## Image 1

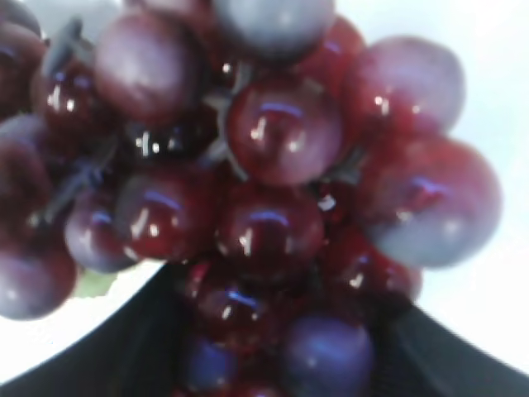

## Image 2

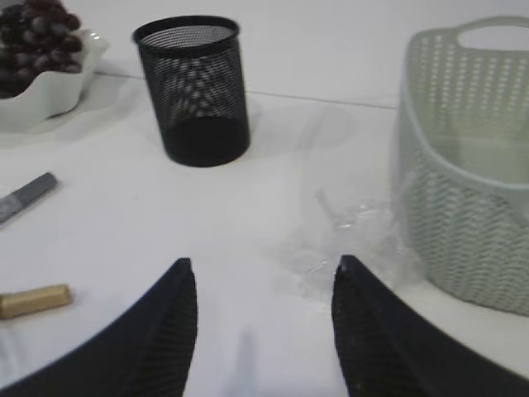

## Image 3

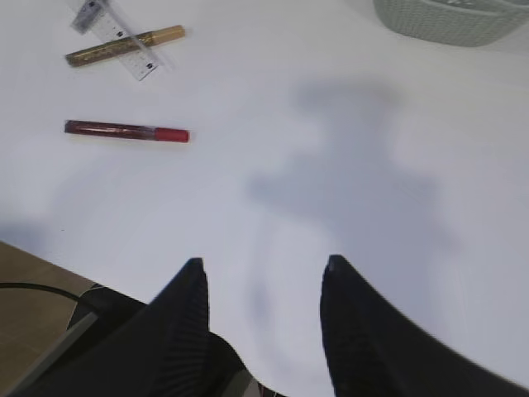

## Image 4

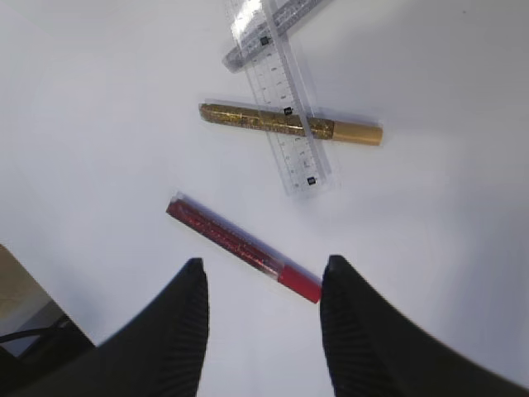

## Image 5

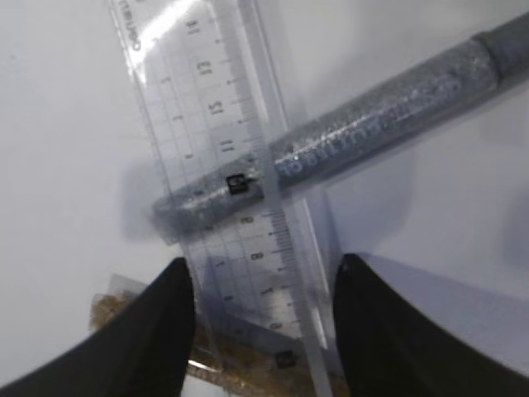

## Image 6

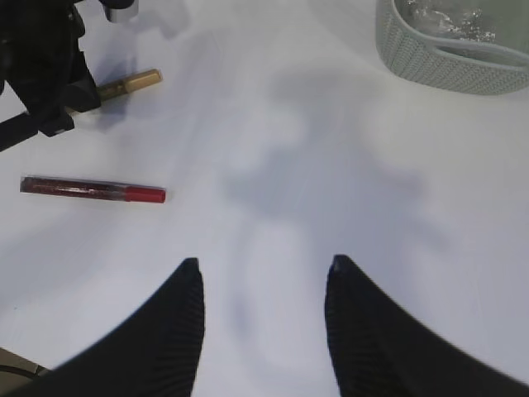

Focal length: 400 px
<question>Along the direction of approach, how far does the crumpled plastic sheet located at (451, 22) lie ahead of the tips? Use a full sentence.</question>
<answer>Along the tool axis, the crumpled plastic sheet located at (451, 22) sits beyond the tool tip by 28.1 cm.</answer>
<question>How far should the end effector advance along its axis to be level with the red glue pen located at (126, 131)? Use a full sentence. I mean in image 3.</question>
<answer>Moving straight along its axis, the tool tip reaches the level of the red glue pen located at (126, 131) after 30.4 cm.</answer>
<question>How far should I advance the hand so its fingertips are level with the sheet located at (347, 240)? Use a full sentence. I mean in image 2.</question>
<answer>Looking down the gripper's axis, the fingertips are behind the sheet located at (347, 240) by 12.6 cm.</answer>
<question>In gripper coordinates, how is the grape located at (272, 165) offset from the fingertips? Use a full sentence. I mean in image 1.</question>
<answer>Reaching the grape located at (272, 165) means the fingers travel 0.2 cm to the right, 4.2 cm up and 2.3 cm back.</answer>
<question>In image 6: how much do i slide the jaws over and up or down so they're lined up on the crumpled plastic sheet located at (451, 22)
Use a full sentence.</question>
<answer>Centering the claw on the crumpled plastic sheet located at (451, 22) means moving it 17.1 cm to the right and 5.4 cm up.</answer>
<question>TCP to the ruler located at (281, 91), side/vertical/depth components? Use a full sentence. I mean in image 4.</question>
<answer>In the tool frame, the ruler located at (281, 91) is offset from the fingertips by 1.7 cm to the right, 1.2 cm up and 19.2 cm forward.</answer>
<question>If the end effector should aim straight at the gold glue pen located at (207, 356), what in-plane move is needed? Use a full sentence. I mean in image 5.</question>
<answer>To center the gold glue pen located at (207, 356) on the tool axis, the gripper moves 1.6 cm to the left and 2.3 cm down.</answer>
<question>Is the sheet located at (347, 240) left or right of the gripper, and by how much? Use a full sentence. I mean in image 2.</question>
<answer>The left/right displacement of the sheet located at (347, 240) relative to the tool tip is 5.8 cm to the right.</answer>
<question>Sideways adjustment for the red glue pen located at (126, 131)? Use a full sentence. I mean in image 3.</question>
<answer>The TCP must translate sideways to align with the red glue pen located at (126, 131), by 13.3 cm to the left.</answer>
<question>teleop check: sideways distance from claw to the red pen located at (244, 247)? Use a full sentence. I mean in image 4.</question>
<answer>For the fingers to line up with the red pen located at (244, 247), the hand should shift 1.1 cm to the left.</answer>
